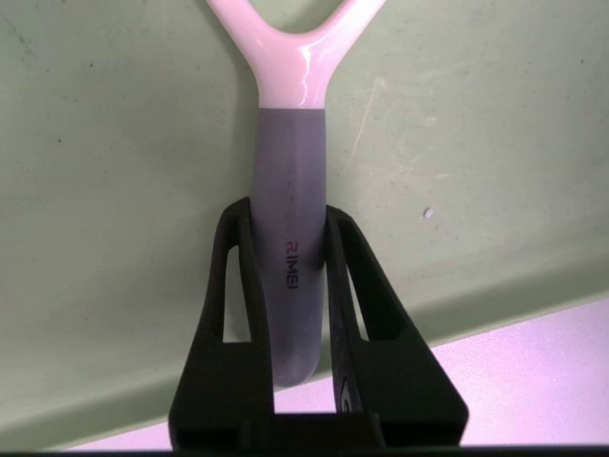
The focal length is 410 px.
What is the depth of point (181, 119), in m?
0.115
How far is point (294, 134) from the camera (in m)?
0.103
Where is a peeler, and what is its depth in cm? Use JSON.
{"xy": [288, 184], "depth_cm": 10.6}
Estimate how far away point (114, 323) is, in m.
0.138
